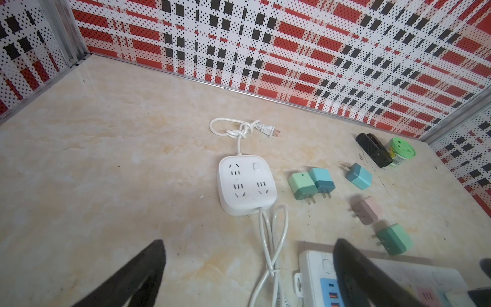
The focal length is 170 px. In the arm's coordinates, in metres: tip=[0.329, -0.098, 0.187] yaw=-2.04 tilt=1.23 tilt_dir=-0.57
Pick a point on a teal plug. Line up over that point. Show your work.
Teal plug: pixel (358, 175)
Where the gripper would land: (211, 293)
Error right in the image ≈ 0.303 m
Error up in the image ≈ 0.202 m
Image right, in the arm's axes = (cos(yaw), sin(yaw)) = (cos(-2.04), sin(-2.04)) = (-0.452, -0.892)
Image up, in the arm's axes = (-sin(yaw), cos(yaw)) = (0.892, -0.452)
Move = error right × image right + error up × image up = 0.303 × (-0.452, -0.892) + 0.202 × (0.892, -0.452) = (0.043, -0.362) m
New position = tip + move = (0.329, -0.098) + (0.043, -0.362) = (0.372, -0.460) m
Length of the move = √(0.043² + (-0.362)²) = 0.365 m
Lined up to begin with (within 0.02 m)? 0.365 ≥ 0.02, so no
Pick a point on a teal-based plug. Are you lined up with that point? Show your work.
Teal-based plug: pixel (321, 177)
Where the gripper would land: (211, 293)
Error right in the image ≈ 0.199 m
Error up in the image ≈ 0.180 m
Image right, in the arm's axes = (cos(yaw), sin(yaw)) = (cos(-2.04), sin(-2.04)) = (-0.452, -0.892)
Image up, in the arm's axes = (-sin(yaw), cos(yaw)) = (0.892, -0.452)
Move = error right × image right + error up × image up = 0.199 × (-0.452, -0.892) + 0.180 × (0.892, -0.452) = (0.071, -0.259) m
New position = tip + move = (0.329, -0.098) + (0.071, -0.259) = (0.400, -0.357) m
Length of the move = √(0.071² + (-0.259)²) = 0.269 m
Lined up (within 0.02 m)? 0.269 ≥ 0.02, so no
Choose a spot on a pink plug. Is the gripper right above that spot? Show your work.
Pink plug: pixel (367, 209)
Where the gripper would land: (211, 293)
Error right in the image ≈ 0.286 m
Error up in the image ≈ 0.125 m
Image right, in the arm's axes = (cos(yaw), sin(yaw)) = (cos(-2.04), sin(-2.04)) = (-0.452, -0.892)
Image up, in the arm's axes = (-sin(yaw), cos(yaw)) = (0.892, -0.452)
Move = error right × image right + error up × image up = 0.286 × (-0.452, -0.892) + 0.125 × (0.892, -0.452) = (-0.018, -0.312) m
New position = tip + move = (0.329, -0.098) + (-0.018, -0.312) = (0.311, -0.410) m
Length of the move = √((-0.018)² + (-0.312)²) = 0.313 m
Lined up (within 0.02 m)? 0.313 ≥ 0.02, so no
